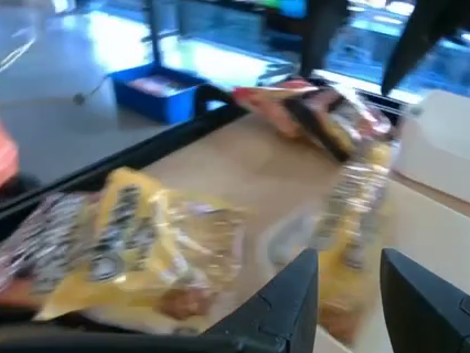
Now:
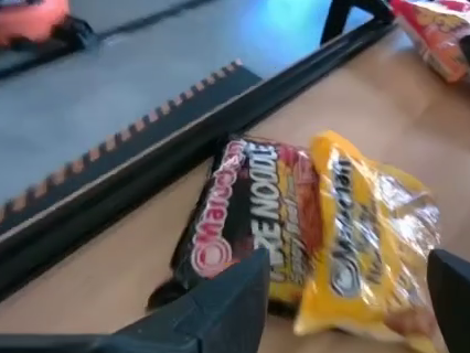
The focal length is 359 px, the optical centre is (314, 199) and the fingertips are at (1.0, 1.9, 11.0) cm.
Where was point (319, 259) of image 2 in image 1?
[81, 258]
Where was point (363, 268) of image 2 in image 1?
[125, 261]
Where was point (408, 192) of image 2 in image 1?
[208, 208]
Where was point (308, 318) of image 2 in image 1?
[56, 305]
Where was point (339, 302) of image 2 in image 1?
[91, 289]
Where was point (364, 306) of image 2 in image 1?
[117, 290]
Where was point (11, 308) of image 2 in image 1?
out of view
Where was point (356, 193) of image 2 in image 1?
[139, 209]
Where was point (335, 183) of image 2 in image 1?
[118, 204]
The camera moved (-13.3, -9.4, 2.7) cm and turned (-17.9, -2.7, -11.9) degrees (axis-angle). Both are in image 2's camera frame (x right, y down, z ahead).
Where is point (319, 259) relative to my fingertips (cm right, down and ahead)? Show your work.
In image 1: (81, 258)
Lens distortion: small
Corrected for the turn = (81, 258) rotated by (17.9, 2.7, 11.9) degrees = (105, 98)
Shift in x = 105 − 319 = -214 px
Pixels from centre = 105 − 314 = -209 px
Depth = (focal length × move right − pixels from centre × move ahead) ÷ shift = (359 × (-13.3) − (-209) × 2.7) ÷ (-214) = (-4774.7 − (-564.3)) ÷ (-214) = -4210.4 ÷ (-214) = 19.7 cm
Right of the camera = (x − centre x) × depth ÷ focal length = (319 − 314) × 19.7 ÷ 359 = 0.3 cm
Down from the camera = (y − centre y) × depth ÷ focal length = (259 − 199) × 19.7 ÷ 359 = 3.3 cm
From the fingertips = (right, down, depth) − fingertips = (0.3, 3.3, 19.7) − (1.0, 1.9, 11.0) = (-0.7, 1.4, 8.7) cm
Between the fingers? no
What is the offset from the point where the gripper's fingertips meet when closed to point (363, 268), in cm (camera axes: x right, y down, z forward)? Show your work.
In image 1: (125, 261)
Lens distortion: small
Corrected for the turn = (125, 261) rotated by (17.9, 2.7, 11.9) degrees = (147, 110)
Shift in x = 147 − 363 = -216 px
Pixels from centre = 147 − 314 = -167 px
Depth = (focal length × move right − pixels from centre × move ahead) ÷ shift = (359 × (-13.3) − (-167) × 2.7) ÷ (-216) = (-4774.7 − (-450.9)) ÷ (-216) = -4323.8 ÷ (-216) = 20.0 cm
Right of the camera = (x − centre x) × depth ÷ focal length = (363 − 314) × 20.0 ÷ 359 = 2.7 cm
Down from the camera = (y − centre y) × depth ÷ focal length = (268 − 199) × 20.0 ÷ 359 = 3.8 cm
From the fingertips = (right, down, depth) − fingertips = (2.7, 3.8, 20.0) − (1.0, 1.9, 11.0) = (1.7, 1.9, 9.0) cm
Between the fingers? no
